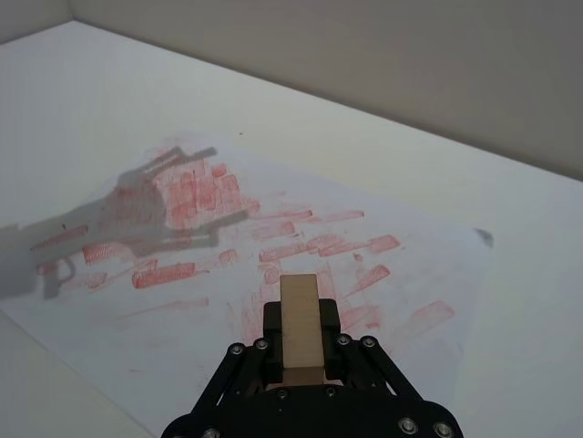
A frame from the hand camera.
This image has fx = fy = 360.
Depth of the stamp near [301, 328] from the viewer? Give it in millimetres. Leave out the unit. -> 152
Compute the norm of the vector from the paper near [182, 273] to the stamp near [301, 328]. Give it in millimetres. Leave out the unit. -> 110
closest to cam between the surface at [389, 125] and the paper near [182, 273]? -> paper near [182, 273]
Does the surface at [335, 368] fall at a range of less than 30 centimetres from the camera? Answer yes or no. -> yes
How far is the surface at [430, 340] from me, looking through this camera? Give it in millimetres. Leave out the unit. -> 198
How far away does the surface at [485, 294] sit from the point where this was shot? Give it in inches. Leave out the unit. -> 8.4
